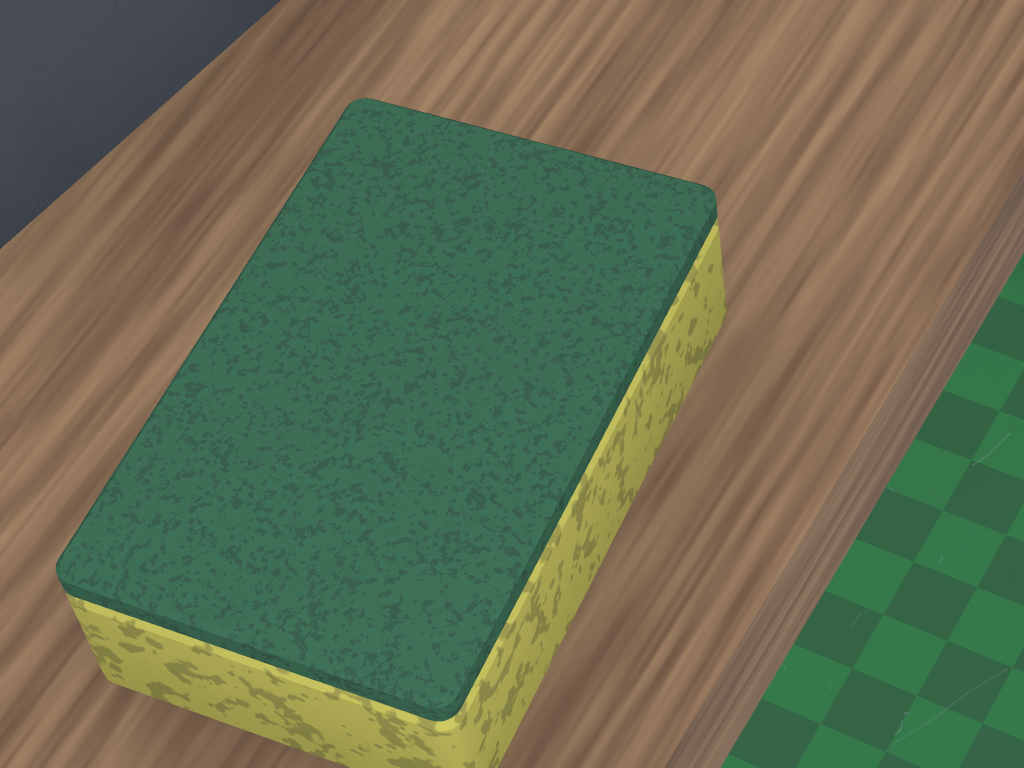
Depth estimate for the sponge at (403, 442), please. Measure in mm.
436
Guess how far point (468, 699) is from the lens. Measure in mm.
414
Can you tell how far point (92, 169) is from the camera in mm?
528
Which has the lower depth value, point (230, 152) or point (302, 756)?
point (302, 756)
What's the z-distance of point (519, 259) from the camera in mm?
456
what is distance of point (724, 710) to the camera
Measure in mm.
453
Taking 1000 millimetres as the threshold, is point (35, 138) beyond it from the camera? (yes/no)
no
